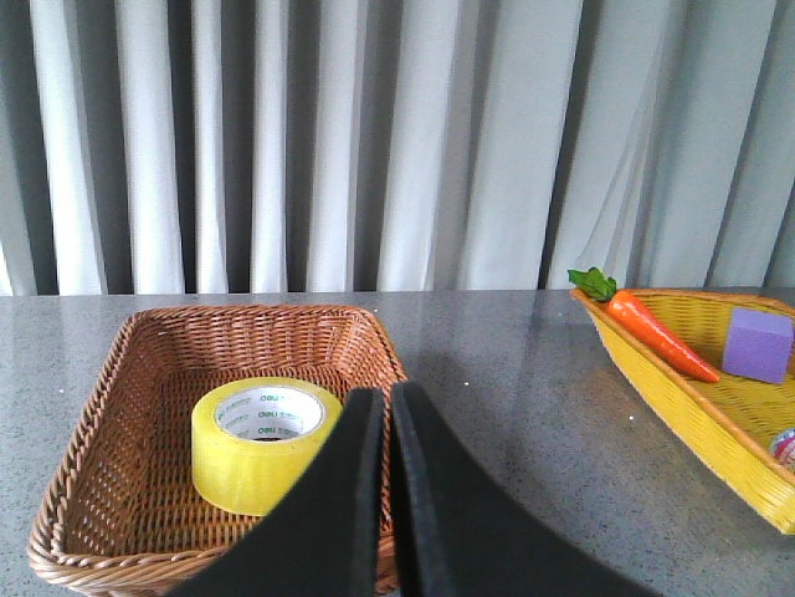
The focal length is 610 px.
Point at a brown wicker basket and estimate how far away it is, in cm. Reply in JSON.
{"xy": [122, 525], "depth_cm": 39.6}
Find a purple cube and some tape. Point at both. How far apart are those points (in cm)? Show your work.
Purple cube: at (758, 348), depth: about 67.2 cm
Tape: at (257, 428), depth: about 48.6 cm
Gap in the image plane: about 50.7 cm
Depth gap = 67.2 - 48.6 = 18.6 cm
Total distance = sqrt(gap in the image plane^2 + depth gap^2) = sqrt(50.7^2 + 18.6^2) = 54.0 cm
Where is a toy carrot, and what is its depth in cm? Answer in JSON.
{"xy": [625, 307], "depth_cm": 70.3}
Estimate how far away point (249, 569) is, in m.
0.06
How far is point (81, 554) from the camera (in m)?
0.34
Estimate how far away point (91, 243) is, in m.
0.75
